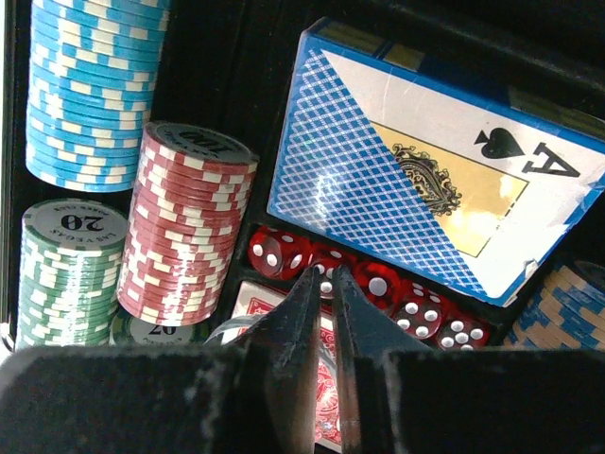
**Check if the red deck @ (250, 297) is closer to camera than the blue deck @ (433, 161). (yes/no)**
No

